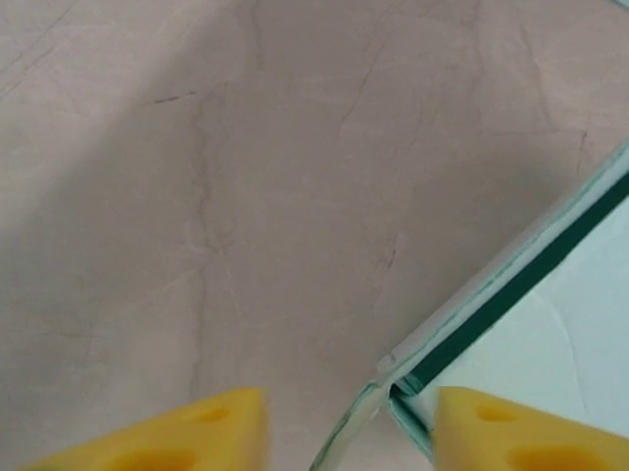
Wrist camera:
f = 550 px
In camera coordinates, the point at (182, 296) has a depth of 208 mm.
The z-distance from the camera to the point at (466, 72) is 264 mm.
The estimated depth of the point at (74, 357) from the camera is 196 mm.
